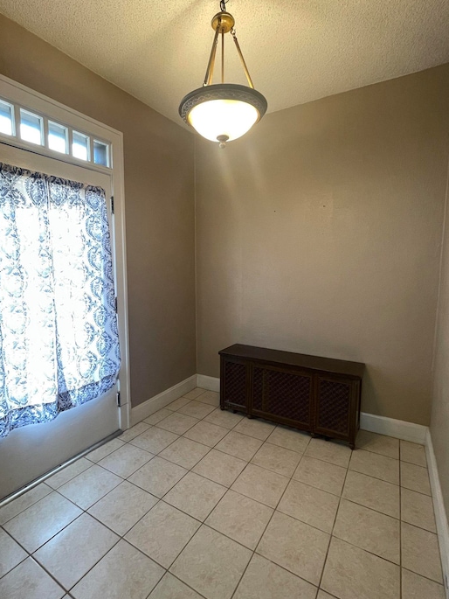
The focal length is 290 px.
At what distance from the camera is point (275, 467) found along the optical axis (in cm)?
219

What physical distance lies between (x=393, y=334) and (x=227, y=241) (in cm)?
180

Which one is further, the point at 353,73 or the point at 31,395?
the point at 353,73

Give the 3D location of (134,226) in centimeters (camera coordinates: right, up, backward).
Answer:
(-83, 66, -256)

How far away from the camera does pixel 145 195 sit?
2657 millimetres

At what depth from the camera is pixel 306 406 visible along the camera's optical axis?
259 cm

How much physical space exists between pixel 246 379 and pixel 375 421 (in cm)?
117

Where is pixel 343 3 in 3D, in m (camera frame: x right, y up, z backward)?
(0.67, 1.69, -1.68)

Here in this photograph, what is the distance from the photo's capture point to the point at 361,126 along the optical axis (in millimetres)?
2535

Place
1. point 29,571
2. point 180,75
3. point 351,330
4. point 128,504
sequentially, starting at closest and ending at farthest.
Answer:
point 29,571, point 128,504, point 180,75, point 351,330

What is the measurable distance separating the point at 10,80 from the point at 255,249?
2.29 metres

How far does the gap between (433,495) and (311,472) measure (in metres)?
0.72

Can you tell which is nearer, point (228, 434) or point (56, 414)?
point (56, 414)

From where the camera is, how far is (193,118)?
143 centimetres

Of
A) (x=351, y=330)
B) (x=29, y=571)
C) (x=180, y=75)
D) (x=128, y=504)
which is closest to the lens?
(x=29, y=571)

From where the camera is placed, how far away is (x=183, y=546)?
154cm

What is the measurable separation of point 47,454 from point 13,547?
576mm

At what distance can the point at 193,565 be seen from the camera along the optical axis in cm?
145

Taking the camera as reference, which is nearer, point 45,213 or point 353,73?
point 45,213

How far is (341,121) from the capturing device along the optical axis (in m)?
2.60

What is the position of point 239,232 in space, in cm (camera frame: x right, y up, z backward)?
(15, 73, -313)

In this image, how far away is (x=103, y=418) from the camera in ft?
7.89

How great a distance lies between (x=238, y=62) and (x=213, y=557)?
3.12m
